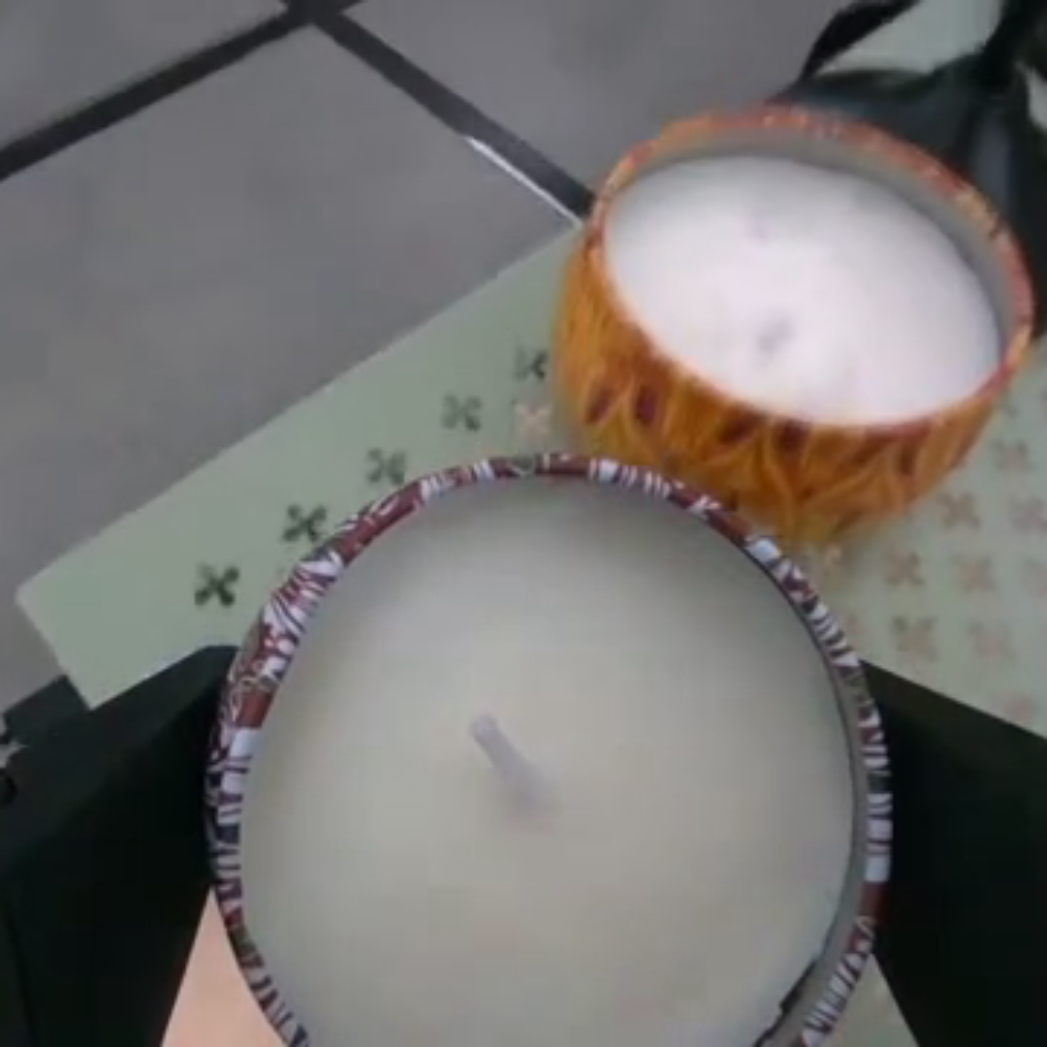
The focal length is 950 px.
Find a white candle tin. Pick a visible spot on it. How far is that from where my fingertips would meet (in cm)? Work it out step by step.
Where the fingertips would meet: pixel (521, 697), depth ~ 11.0 cm
White candle tin: pixel (551, 763), depth ~ 8.9 cm
Ahead = object depth - fingertip depth = 8.9 - 11.0 = -2.1 cm
Right of the fingertips ~ 0.1 cm
Down from the fingertips ~ 0.3 cm
Total distance = sqrt(ahead**2 + right**2 + down**2) = sqrt((-2.1)**2 + 0.1**2 + 0.3**2) = 2.1 cm
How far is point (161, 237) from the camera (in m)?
1.63
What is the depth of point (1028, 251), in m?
0.17
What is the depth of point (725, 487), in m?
0.13
